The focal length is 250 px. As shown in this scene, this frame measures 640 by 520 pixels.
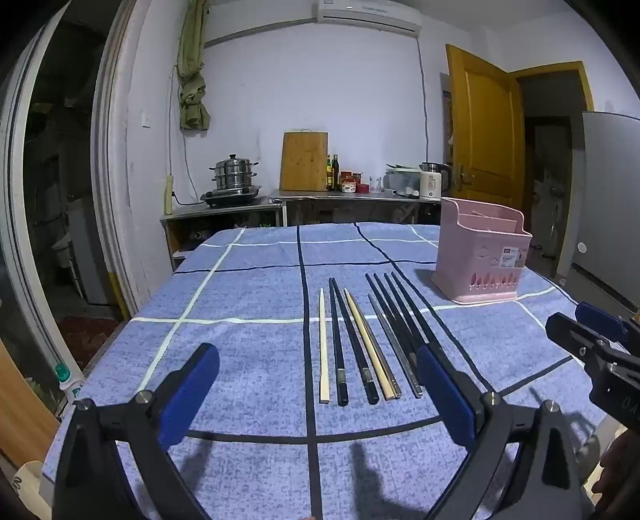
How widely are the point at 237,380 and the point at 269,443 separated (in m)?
0.072

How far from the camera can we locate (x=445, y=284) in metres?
0.342

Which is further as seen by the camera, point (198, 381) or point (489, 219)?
point (489, 219)

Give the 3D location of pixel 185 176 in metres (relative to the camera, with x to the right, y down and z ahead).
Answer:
(-0.916, -0.688, 1.454)

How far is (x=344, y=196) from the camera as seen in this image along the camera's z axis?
1.328m

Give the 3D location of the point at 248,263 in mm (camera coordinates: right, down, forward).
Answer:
(-126, -21, 446)

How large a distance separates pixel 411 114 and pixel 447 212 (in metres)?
1.731

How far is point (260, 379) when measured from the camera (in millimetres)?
202

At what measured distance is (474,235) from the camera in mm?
270

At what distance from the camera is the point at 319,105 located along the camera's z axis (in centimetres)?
146.2

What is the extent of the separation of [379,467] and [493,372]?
14.9 cm

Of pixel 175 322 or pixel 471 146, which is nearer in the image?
pixel 175 322

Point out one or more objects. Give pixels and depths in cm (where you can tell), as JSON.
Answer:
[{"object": "steel counter", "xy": [340, 198], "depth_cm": 130.0}, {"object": "yellow door", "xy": [484, 132], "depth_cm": 124.1}, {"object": "grey fridge", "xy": [608, 200]}, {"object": "steamer pot", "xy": [234, 174], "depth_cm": 132.6}, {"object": "blue checked tablecloth", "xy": [240, 288], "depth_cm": 35.8}, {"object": "wooden cutting board", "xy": [304, 162], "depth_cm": 157.7}]

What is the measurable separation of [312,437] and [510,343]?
0.246 metres

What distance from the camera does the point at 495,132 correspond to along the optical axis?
1237 millimetres

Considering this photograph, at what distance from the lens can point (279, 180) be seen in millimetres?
1664

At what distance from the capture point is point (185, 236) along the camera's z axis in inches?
55.51

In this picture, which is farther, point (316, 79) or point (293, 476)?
point (316, 79)
